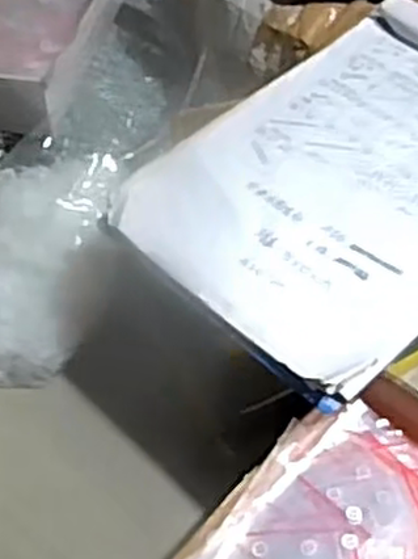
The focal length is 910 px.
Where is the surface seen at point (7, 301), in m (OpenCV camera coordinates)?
(-0.153, 0.017, 0.697)

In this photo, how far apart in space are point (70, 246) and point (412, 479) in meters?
0.303

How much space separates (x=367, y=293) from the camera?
56.2 centimetres

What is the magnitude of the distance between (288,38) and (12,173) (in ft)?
0.818

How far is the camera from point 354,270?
0.573 meters

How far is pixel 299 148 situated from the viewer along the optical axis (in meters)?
0.632

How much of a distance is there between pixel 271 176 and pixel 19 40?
0.327 meters

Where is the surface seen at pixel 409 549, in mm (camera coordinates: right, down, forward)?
(127, 171, 565)

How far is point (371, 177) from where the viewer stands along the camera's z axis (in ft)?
2.016

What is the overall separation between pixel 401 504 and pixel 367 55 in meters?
0.333

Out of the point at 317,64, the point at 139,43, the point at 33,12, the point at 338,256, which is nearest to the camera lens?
the point at 338,256

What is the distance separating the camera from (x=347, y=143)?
2.085 feet

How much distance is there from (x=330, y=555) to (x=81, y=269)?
28.3 centimetres

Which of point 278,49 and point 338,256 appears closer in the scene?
point 338,256

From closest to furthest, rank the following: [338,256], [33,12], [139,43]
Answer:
1. [338,256]
2. [33,12]
3. [139,43]

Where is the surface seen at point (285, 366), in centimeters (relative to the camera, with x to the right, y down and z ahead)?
(4.5, 5.2, 53.2)

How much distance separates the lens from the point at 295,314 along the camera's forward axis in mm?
559

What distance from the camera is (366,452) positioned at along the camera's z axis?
620 millimetres

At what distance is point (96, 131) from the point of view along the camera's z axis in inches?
32.52

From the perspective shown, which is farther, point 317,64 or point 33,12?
point 33,12

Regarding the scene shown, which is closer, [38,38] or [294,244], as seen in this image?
[294,244]

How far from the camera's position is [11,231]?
708 millimetres

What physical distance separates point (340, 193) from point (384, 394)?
147 mm
